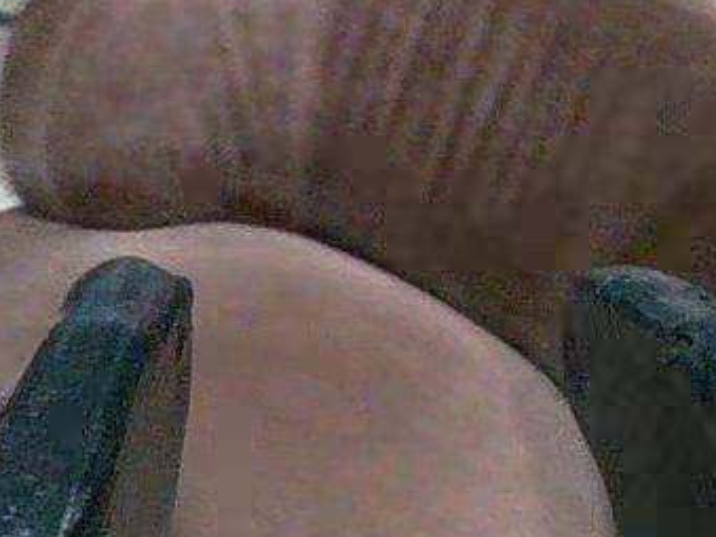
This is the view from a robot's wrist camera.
In terms of distance from the camera, does the spot at (662, 161) exceed the spot at (461, 316)? Reply YES or NO. Answer: NO
What's the as-the-crow-flies distance from the spot at (279, 45) to the spot at (284, 318)? Give it in m. Answer: Around 0.277 m, point to point.
For this image, determine the depth of the spot at (233, 123). Give it in m. Answer: 0.857 m, roughly.
How far is the spot at (472, 41) from where the picture was taken? Give it in m. Answer: Looks like 0.826 m.
Is the camera more than 2 m away from the spot at (284, 318)? Reply YES or NO. Answer: NO
Could you work out the distance between the spot at (472, 41) and the spot at (233, 123)? Give it in m. Answer: Best guess: 0.250 m.
Work out how far the spot at (569, 43) is from the camera's viewpoint. Give it in m. Answer: Depth: 0.798 m.
